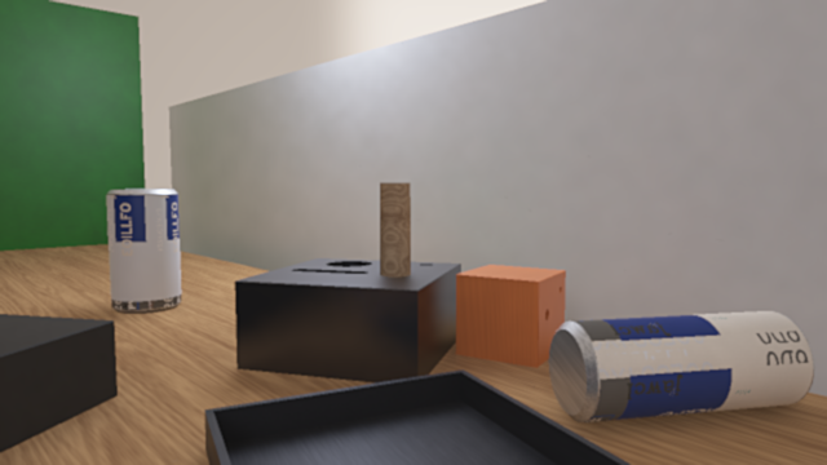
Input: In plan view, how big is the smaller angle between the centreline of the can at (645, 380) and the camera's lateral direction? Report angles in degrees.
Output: 11 deg
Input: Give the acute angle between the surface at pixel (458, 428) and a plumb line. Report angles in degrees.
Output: 90 deg
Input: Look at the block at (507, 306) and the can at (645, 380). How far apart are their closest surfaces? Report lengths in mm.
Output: 61 mm
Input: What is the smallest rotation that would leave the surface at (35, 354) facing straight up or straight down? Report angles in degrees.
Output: 90 deg
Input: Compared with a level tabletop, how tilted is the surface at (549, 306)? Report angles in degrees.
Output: 88 deg
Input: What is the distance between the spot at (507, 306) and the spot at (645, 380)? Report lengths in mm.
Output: 132 mm
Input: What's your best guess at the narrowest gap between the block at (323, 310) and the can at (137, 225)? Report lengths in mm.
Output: 173 mm
